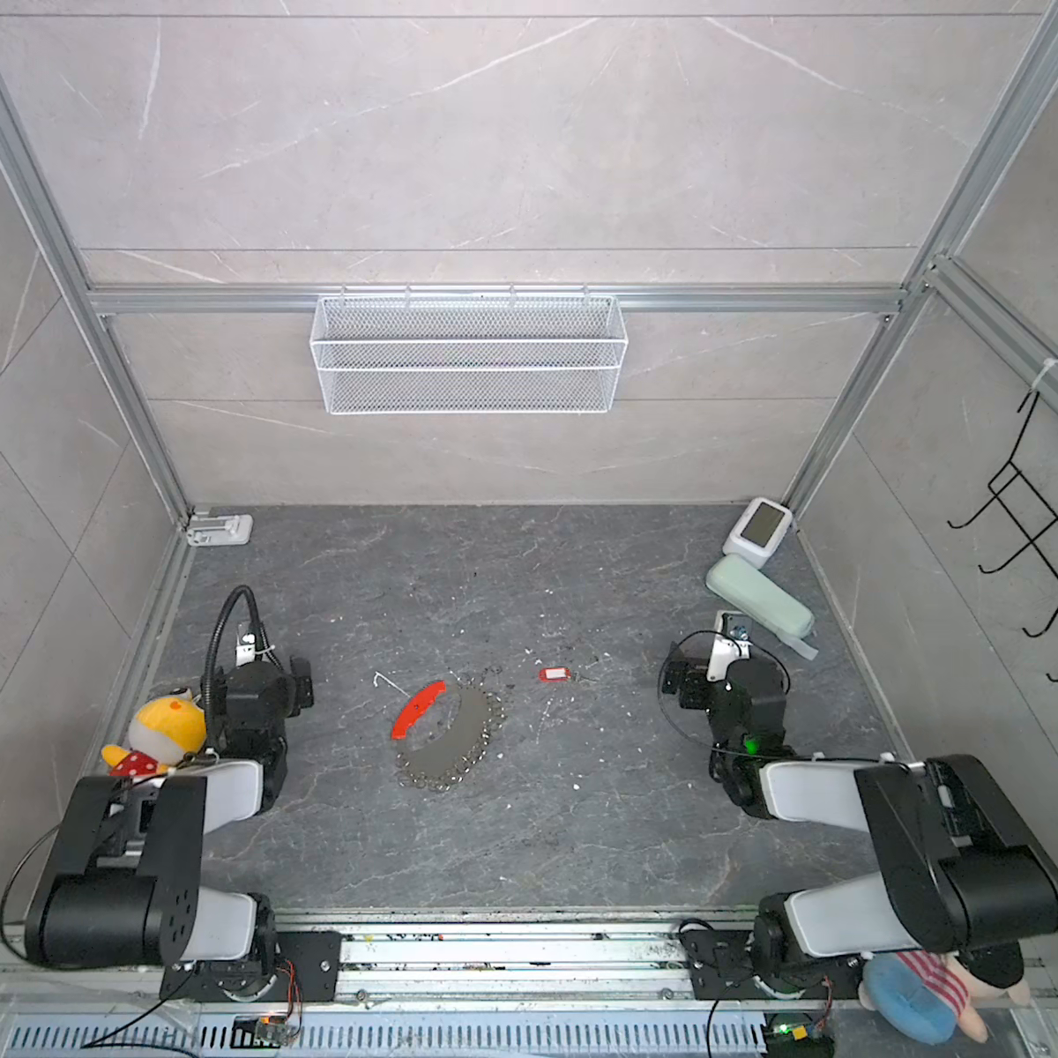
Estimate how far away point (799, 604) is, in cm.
106.8
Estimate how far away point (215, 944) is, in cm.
58.0
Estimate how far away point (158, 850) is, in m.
0.453
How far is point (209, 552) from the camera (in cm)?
117.0
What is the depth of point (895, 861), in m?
0.474
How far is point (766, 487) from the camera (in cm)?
125.5
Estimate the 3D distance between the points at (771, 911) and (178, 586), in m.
1.008
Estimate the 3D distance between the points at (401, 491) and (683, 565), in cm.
54.4
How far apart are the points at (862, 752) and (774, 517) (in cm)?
43.1
